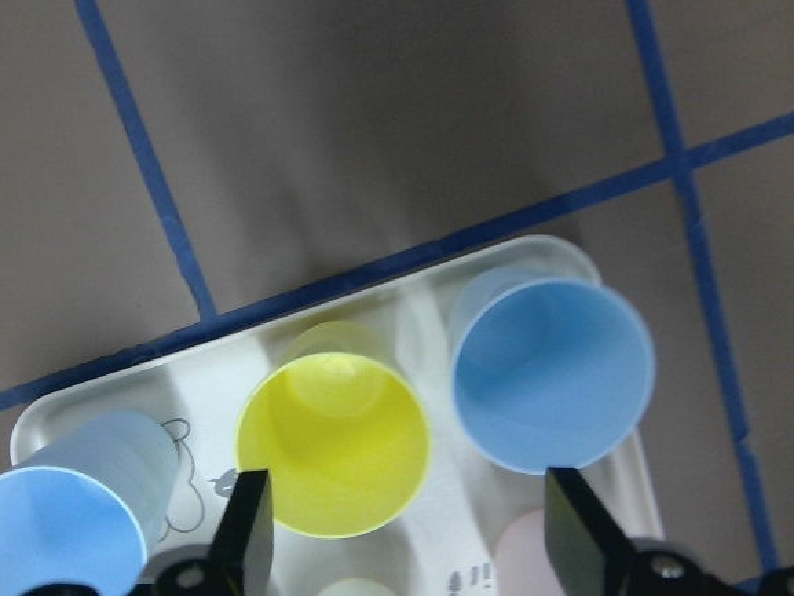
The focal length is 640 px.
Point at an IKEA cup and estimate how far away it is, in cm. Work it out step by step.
Pixel: (553, 368)
Edges: (453, 371), (654, 371)
Size in pixels = 654 - 453 = 201 px
True size: about 8.8 cm
Distance = focal length * true size / size in pixels = 640 * 8.8 / 201 = 28.0 cm
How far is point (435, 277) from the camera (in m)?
0.314
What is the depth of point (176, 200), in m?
0.313
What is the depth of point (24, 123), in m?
0.306
